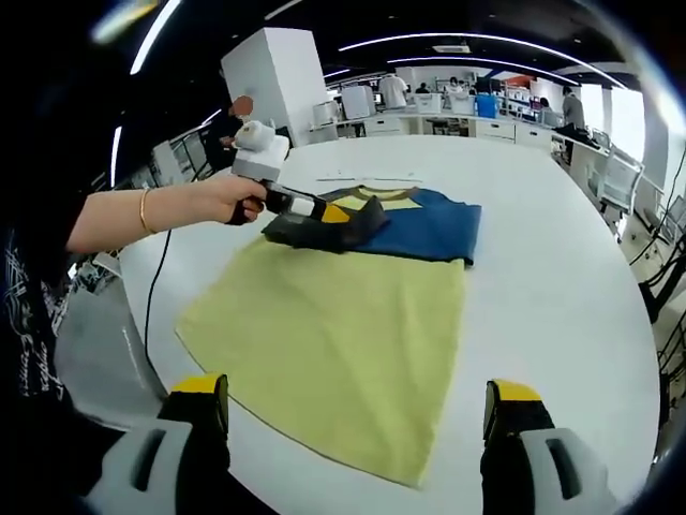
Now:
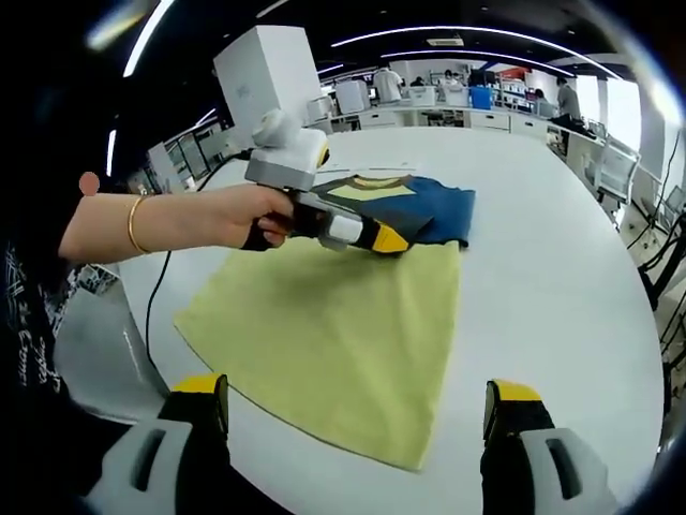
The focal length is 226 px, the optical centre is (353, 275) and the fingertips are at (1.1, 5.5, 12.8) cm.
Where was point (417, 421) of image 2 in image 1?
[417, 439]
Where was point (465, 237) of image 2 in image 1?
[471, 255]
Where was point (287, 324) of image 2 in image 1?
[287, 335]
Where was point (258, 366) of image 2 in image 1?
[257, 377]
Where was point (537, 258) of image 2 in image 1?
[541, 276]
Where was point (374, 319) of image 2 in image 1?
[375, 334]
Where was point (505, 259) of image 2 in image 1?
[509, 277]
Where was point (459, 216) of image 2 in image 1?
[465, 232]
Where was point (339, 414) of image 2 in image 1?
[337, 429]
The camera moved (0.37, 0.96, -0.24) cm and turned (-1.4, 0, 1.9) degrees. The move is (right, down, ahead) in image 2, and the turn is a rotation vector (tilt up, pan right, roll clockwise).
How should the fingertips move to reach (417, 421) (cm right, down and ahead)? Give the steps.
In image 1: (417, 439)
Lens distortion: too large to triangulate
Depth by eye ~ 13.3 cm
Right of the camera ~ 4.6 cm
Down from the camera ~ 10.4 cm
Offset = (right, down, depth) - fingertips = (4.6, 10.4, 13.3) - (1.1, 5.5, 12.8) = (3.5, 4.9, 0.5) cm
Between the fingers? no
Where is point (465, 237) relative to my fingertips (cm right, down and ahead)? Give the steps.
In image 1: (471, 255)
Lens distortion: small
Without the rotation = (471, 255) rotated by (1.4, 0, -1.9) degrees = (470, 246)
Parallax in y = 246 - 237 = 9 px, too small to triangulate
Depth by eye ~ 24.3 cm
Right of the camera ~ 13.4 cm
Down from the camera ~ -4.5 cm
Offset = (right, down, depth) - fingertips = (13.4, -4.5, 24.3) - (1.1, 5.5, 12.8) = (12.3, -10.0, 11.5) cm
Between the fingers? no
